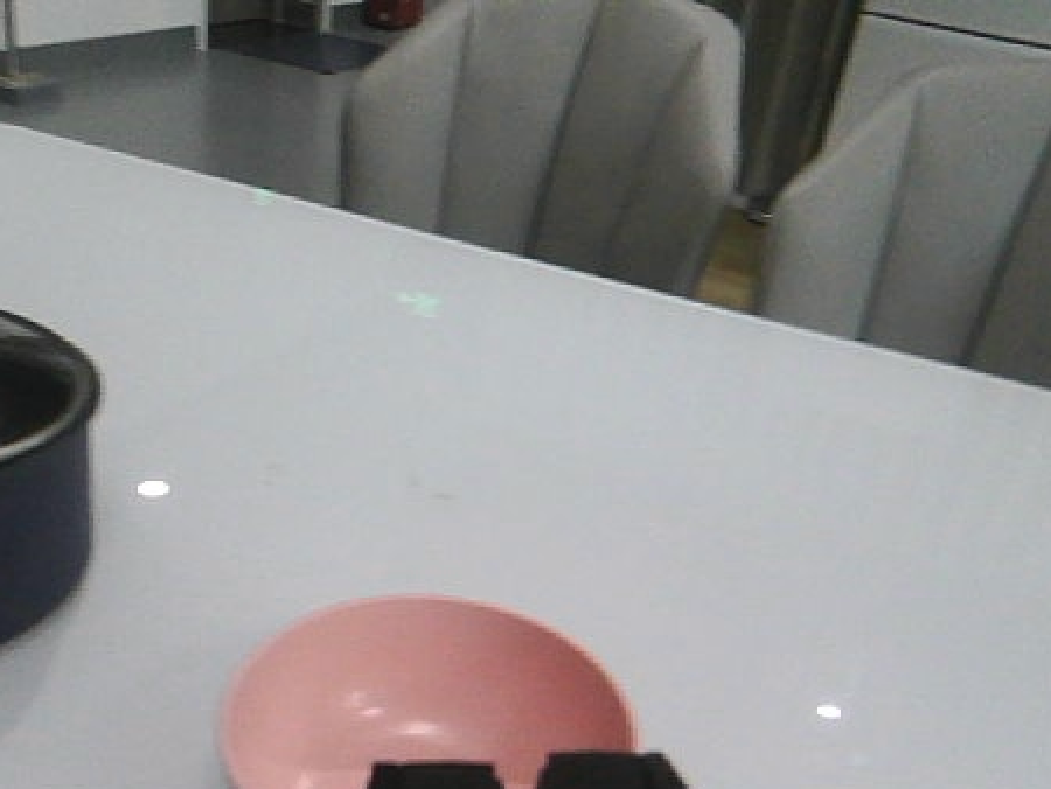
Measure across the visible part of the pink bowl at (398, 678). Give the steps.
Actual span ≈ 13.5 cm
Opposite edges: (221, 742), (623, 698)
Span in the image = √((623 - 221)² + (742 - 698)²) = 404 px
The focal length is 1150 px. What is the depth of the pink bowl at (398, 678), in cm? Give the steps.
Distance from the camera = focal length × actual span / span in the image = 1150 × 13.5 / 404 = 38.4 cm
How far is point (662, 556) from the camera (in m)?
0.58
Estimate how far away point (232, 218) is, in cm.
94.0
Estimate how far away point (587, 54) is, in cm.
137.0
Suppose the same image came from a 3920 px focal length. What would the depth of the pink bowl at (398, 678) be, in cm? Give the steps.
Distance from the camera = focal length × actual span / span in the image = 3920 × 13.5 / 404 = 131.0 cm
